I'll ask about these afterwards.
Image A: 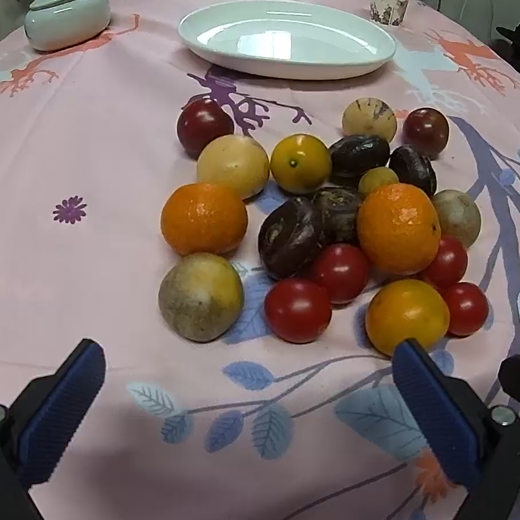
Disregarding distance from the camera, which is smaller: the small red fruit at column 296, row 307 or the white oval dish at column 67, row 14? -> small red fruit
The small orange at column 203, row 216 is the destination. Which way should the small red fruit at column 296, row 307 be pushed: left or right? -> left
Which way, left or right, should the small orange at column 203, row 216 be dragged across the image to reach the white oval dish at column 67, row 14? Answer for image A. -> left
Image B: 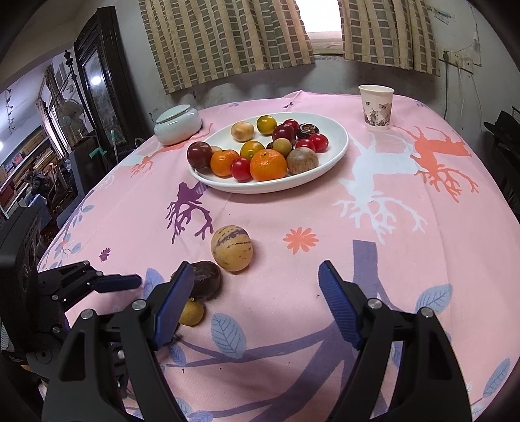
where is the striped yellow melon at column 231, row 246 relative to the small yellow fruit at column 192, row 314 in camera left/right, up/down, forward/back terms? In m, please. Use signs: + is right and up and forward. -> (0.031, 0.053, 0.022)
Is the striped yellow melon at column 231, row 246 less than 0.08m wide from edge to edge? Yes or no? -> yes
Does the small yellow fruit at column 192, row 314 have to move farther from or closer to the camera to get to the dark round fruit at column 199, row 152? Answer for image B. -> farther
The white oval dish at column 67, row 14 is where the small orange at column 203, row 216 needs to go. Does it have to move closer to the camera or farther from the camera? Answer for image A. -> farther
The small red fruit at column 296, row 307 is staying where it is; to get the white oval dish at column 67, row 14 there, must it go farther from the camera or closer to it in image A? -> closer
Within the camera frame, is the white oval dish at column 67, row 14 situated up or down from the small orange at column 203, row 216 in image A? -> up
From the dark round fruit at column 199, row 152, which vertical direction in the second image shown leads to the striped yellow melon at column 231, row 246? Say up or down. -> down
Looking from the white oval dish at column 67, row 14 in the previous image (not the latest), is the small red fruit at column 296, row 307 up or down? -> down
